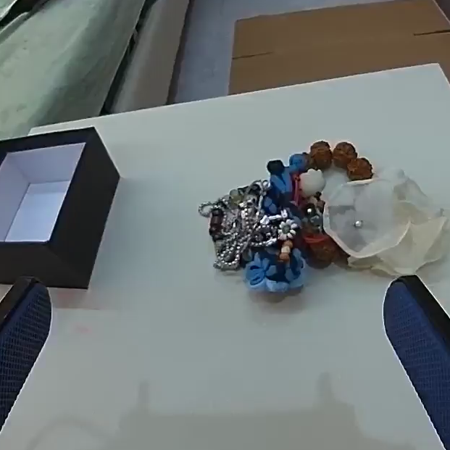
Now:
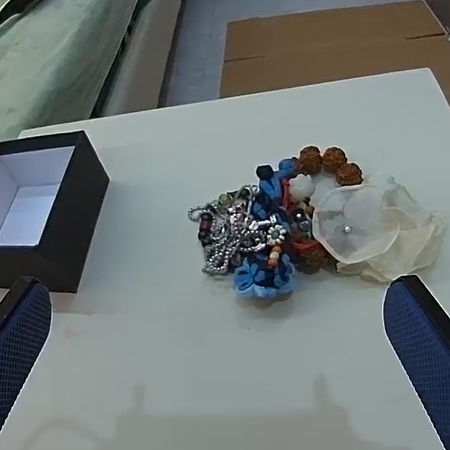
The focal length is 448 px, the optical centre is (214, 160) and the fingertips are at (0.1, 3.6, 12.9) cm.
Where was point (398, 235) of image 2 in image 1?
[409, 229]
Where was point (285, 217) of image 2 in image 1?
[297, 212]
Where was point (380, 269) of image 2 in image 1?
[390, 263]
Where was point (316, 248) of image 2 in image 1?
[327, 243]
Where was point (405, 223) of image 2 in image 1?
[416, 217]
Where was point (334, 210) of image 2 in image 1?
[345, 204]
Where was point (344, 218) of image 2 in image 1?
[355, 212]
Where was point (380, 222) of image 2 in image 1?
[390, 216]
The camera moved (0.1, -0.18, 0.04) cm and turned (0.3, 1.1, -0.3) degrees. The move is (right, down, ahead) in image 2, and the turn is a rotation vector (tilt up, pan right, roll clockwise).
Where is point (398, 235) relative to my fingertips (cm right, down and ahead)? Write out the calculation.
Match in image 1: (409, 229)
Lens distortion: too large to triangulate
Depth by eye ≈ 25.0 cm
Right of the camera ≈ 11.0 cm
Down from the camera ≈ 4.5 cm
From the fingertips = (right, down, depth) − fingertips = (11.0, 4.5, 25.0) − (0.1, 3.6, 12.9) = (10.9, 0.9, 12.1) cm
Between the fingers? no
